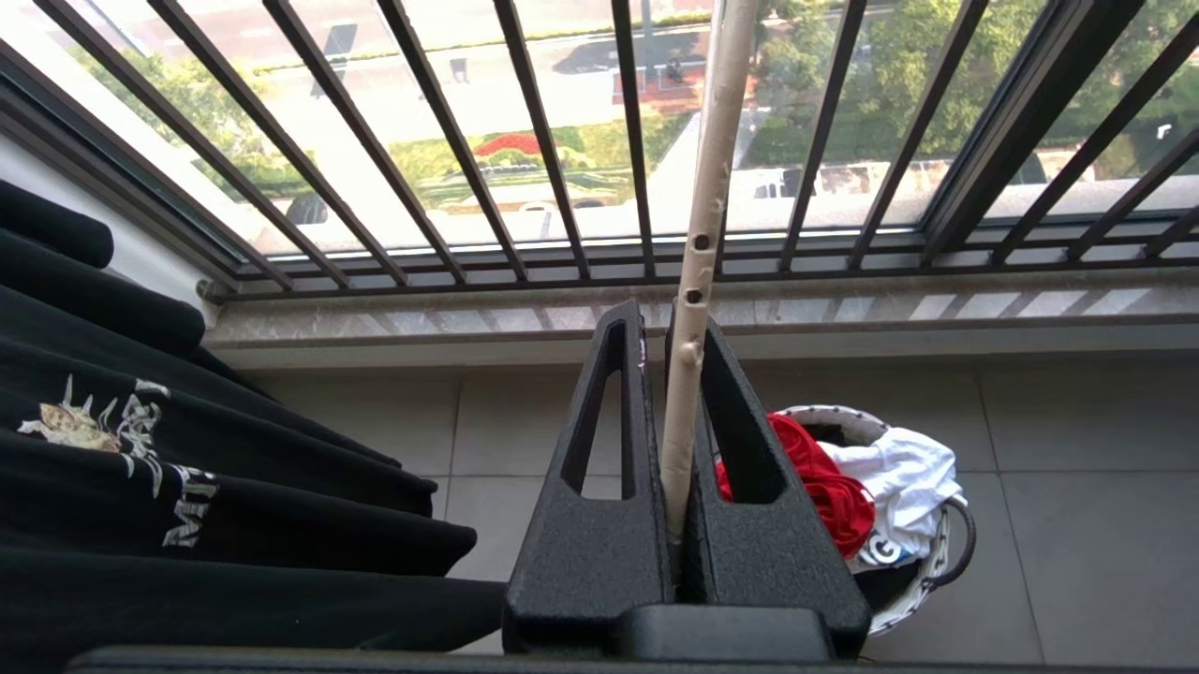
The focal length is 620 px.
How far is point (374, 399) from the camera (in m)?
1.516
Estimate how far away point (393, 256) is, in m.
1.266
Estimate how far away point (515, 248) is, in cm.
114.1
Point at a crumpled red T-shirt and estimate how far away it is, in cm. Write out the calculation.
Position in the image: (829, 473)
Endpoints: (800, 425), (864, 542)
Apparent size = √((864 - 800)² + (542 - 425)²) = 133 px
Real size ≈ 19.8 cm
Distance from the camera = focal length × real size / apparent size = 620 × 19.8 / 133 = 92.3 cm
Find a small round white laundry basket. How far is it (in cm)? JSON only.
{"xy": [936, 551], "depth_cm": 94.0}
